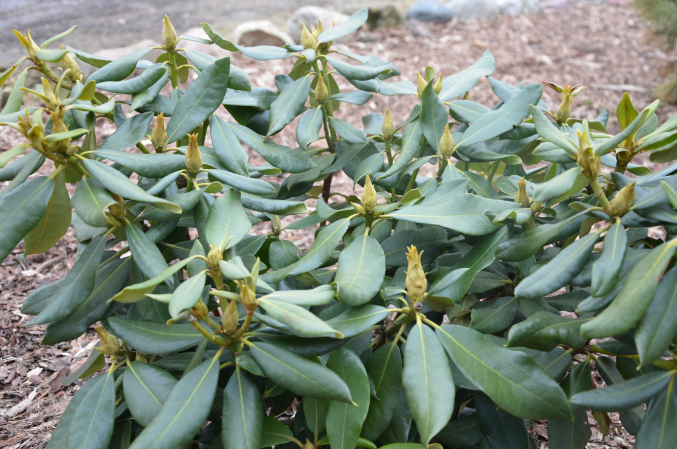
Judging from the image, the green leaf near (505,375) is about 11 centimetres long.
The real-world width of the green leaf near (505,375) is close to 4 centimetres.
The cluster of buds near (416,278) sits 52 centimetres from the camera.
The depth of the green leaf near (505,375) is 51 centimetres.
